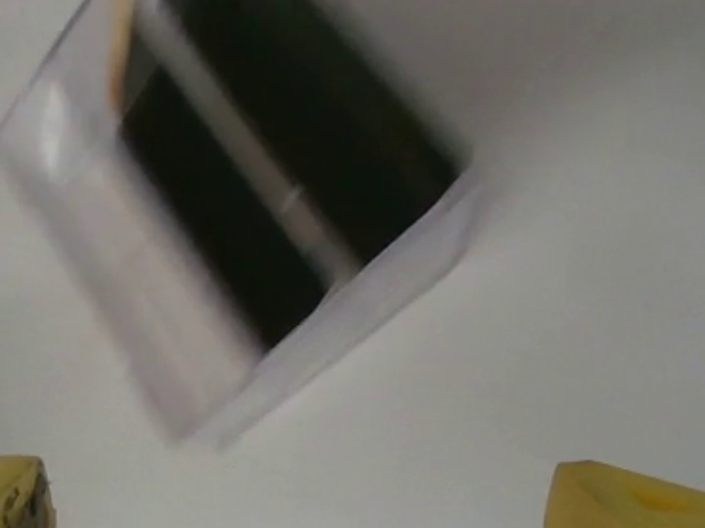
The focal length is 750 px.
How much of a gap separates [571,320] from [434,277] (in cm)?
3.7

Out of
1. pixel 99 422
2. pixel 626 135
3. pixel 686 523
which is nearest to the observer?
pixel 686 523

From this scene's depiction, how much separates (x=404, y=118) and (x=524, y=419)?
9.5cm

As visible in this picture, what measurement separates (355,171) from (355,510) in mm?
109

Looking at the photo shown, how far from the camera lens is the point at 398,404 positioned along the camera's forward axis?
21.1 cm

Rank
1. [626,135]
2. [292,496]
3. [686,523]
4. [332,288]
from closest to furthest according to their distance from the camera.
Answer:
1. [686,523]
2. [332,288]
3. [626,135]
4. [292,496]

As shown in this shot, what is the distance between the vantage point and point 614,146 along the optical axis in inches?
7.63

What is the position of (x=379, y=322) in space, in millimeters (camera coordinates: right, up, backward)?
(7, -16, -213)

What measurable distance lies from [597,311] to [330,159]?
0.085 meters

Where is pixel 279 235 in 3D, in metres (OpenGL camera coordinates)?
(-0.016, 0.006, -0.162)

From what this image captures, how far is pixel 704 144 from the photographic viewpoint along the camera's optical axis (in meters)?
0.187

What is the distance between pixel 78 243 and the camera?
0.247 m

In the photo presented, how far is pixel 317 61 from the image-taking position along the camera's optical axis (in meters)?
0.153

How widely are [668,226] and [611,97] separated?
3.5 cm

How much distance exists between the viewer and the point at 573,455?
0.197 metres

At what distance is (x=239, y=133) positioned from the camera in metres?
0.165

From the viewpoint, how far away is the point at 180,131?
0.572 feet

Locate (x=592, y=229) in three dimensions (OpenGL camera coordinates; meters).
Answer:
(0.061, 0.009, -0.196)

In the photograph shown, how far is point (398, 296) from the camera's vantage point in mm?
211

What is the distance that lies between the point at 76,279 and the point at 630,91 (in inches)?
7.07

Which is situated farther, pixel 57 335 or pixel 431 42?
pixel 57 335

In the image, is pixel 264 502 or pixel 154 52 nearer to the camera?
pixel 154 52
